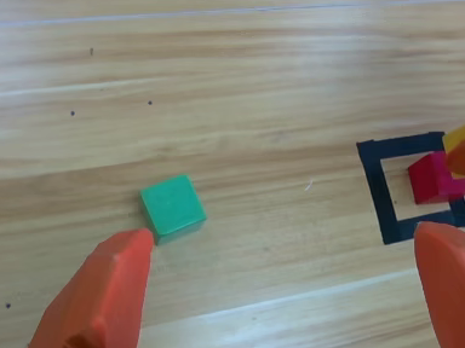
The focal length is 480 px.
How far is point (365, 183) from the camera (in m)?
0.457
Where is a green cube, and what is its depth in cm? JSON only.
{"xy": [174, 213], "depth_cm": 36.9}
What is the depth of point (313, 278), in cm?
42.3
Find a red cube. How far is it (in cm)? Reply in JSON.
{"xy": [432, 183], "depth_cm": 43.4}
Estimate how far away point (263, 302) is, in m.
0.408
